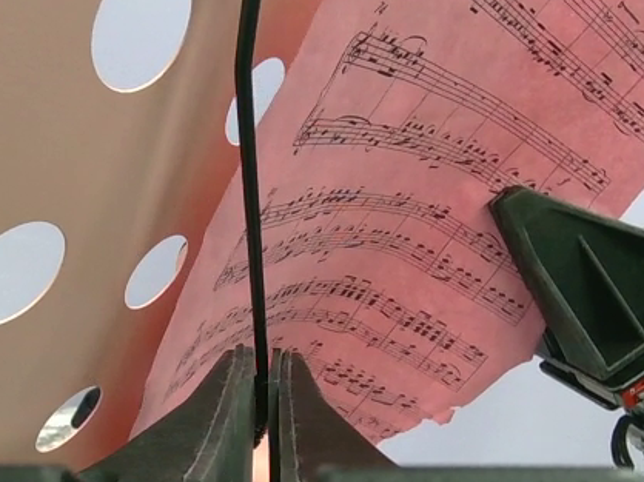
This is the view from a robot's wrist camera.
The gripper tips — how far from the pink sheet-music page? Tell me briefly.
It's 14.1 centimeters.
